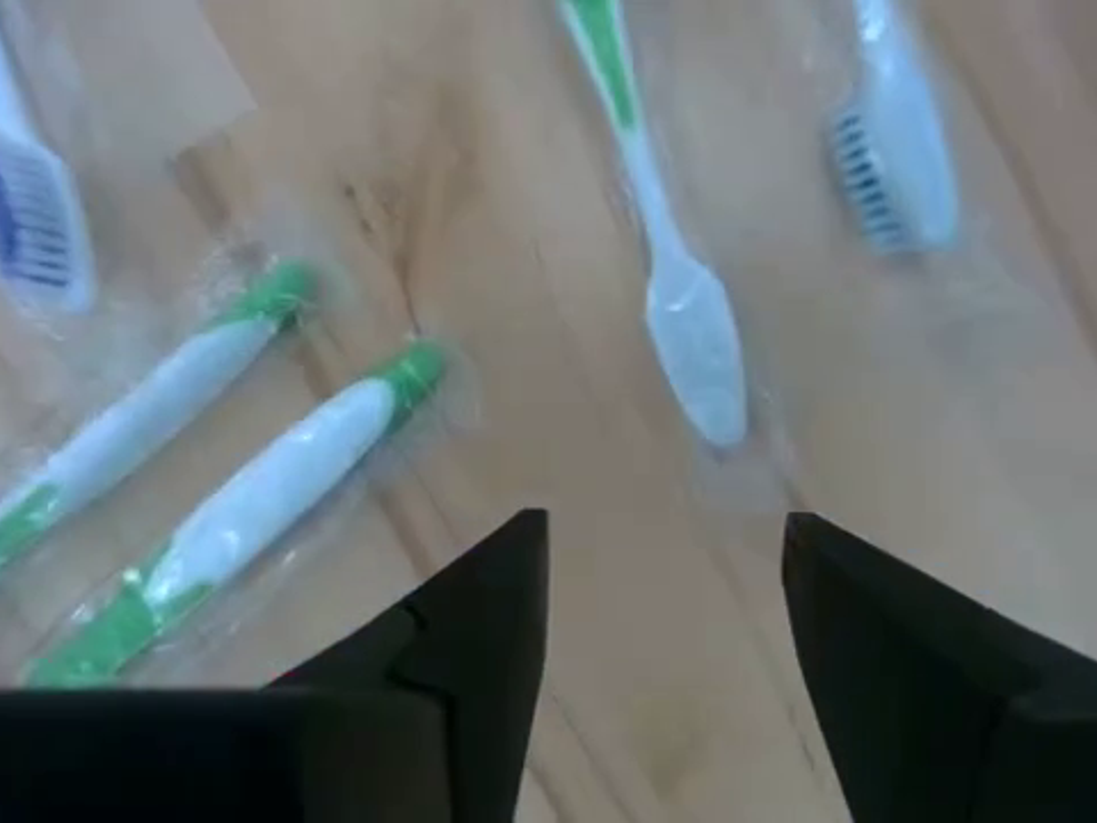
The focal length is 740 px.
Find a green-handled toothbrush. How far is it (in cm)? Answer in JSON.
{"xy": [110, 446], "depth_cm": 13.8}
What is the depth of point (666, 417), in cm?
14.1
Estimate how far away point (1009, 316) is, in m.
0.136
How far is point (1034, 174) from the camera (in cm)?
13.4
